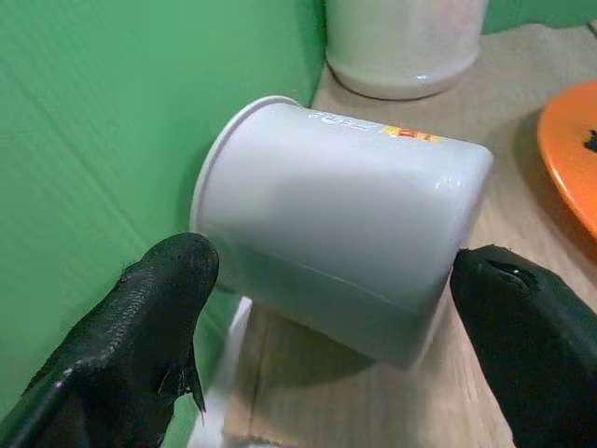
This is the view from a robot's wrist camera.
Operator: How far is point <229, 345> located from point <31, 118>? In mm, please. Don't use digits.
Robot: One hundred twenty-six millimetres
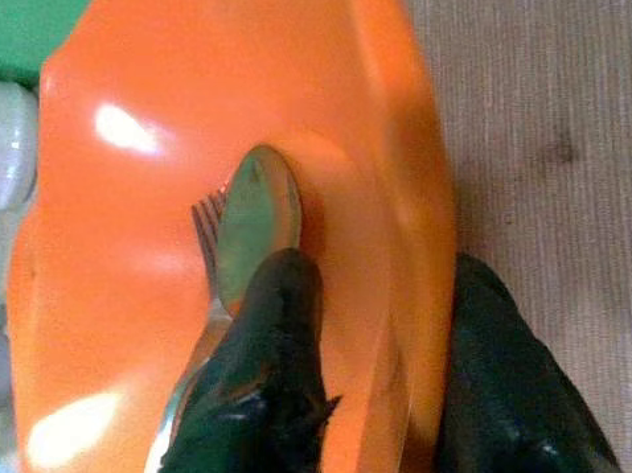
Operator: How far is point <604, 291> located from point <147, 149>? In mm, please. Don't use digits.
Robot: One hundred fifty-nine millimetres
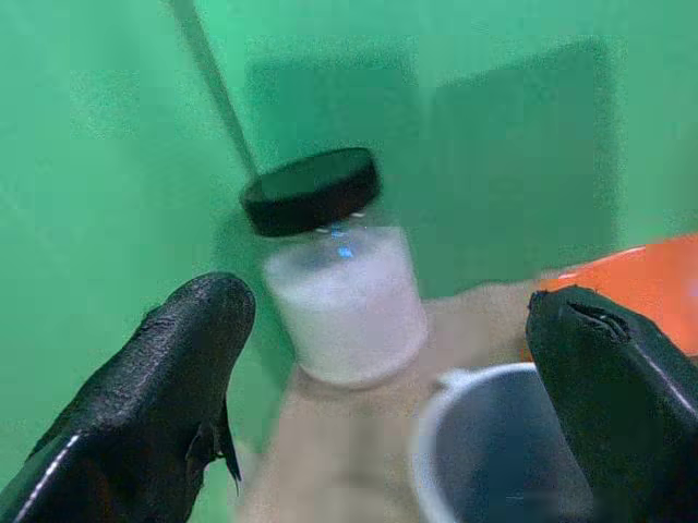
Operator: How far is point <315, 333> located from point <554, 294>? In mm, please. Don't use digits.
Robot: Two hundred sixty-four millimetres
